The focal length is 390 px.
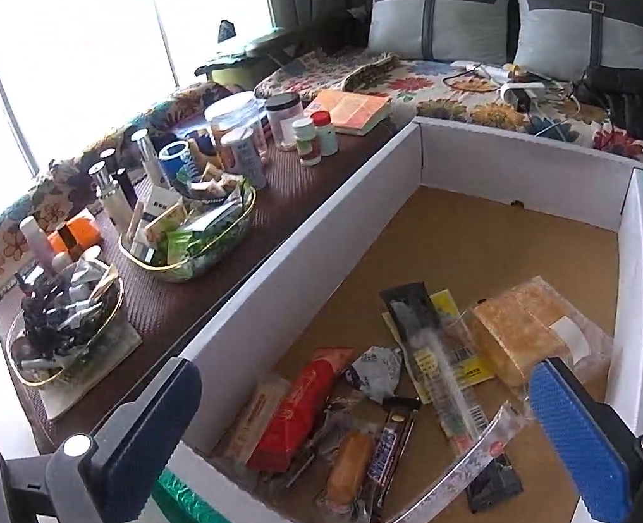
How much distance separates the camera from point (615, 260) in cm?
36.6

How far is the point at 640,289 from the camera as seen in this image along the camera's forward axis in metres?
0.240

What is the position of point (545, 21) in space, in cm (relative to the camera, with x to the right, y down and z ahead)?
(71.8, -79.2, 94.0)

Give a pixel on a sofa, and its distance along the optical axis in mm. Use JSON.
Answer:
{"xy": [484, 92], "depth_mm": 969}

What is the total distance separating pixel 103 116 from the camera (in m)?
1.911

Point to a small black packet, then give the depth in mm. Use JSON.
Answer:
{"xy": [494, 484], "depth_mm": 237}

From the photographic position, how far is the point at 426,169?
0.526 metres

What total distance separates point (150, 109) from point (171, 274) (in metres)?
0.773

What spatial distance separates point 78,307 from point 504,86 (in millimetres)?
1075

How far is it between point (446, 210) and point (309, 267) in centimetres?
22.5

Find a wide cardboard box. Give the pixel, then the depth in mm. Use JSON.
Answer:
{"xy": [294, 257], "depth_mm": 345}

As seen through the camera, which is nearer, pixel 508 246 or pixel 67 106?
pixel 508 246

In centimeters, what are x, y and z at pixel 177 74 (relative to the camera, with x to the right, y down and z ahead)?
(-81.4, -101.0, 186.5)

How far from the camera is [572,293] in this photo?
0.353 meters

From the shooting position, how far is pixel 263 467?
269 mm

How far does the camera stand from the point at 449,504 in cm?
23.9

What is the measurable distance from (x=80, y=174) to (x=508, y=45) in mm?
1457

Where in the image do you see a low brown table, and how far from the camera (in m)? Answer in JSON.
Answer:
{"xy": [294, 187], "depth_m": 0.756}

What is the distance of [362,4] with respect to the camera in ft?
4.951

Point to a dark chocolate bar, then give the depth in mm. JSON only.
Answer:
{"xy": [389, 446], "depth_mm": 269}

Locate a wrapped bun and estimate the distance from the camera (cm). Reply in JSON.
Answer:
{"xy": [348, 472], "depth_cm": 25.5}

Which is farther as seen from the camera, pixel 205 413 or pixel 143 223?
pixel 143 223

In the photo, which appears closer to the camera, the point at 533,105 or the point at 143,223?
the point at 143,223
